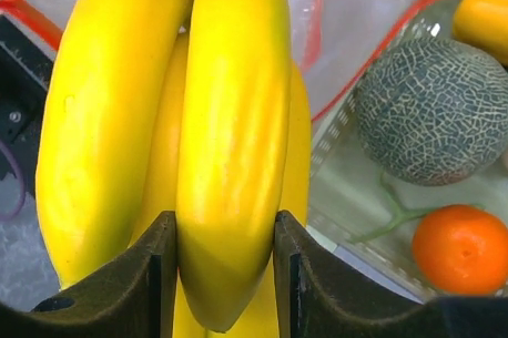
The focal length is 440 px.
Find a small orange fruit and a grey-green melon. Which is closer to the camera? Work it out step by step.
Small orange fruit: pixel (464, 251), depth ≈ 34.0 cm
Grey-green melon: pixel (437, 106), depth ≈ 30.0 cm
Comparison: 30.0 < 34.0
Closer: grey-green melon
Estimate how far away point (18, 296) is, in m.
0.555
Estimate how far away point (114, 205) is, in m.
0.132
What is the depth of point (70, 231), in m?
0.130
